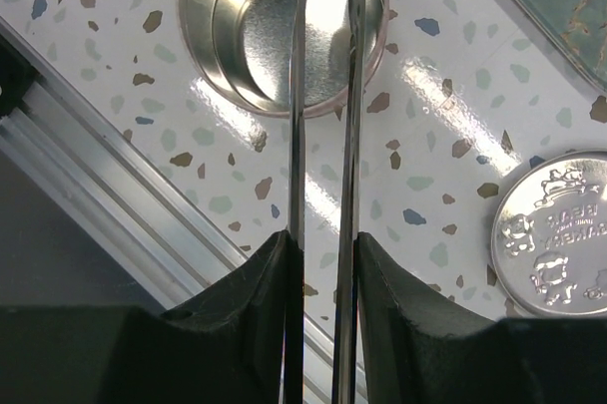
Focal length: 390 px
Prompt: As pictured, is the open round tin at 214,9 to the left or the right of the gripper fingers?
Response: Left

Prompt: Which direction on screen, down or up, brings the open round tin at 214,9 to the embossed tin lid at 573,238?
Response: Down

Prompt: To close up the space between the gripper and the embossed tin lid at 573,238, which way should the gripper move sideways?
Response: Right

